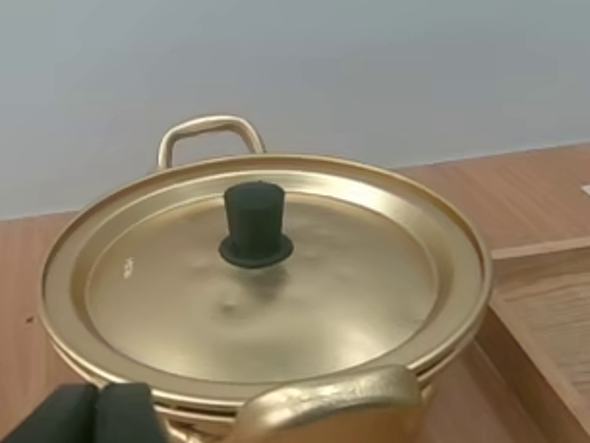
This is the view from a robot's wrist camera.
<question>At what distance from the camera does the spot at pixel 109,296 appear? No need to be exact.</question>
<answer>around 28 cm</answer>
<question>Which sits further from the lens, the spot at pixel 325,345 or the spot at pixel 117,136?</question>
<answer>the spot at pixel 117,136</answer>
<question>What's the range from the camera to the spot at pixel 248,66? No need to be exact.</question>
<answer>around 47 cm</answer>
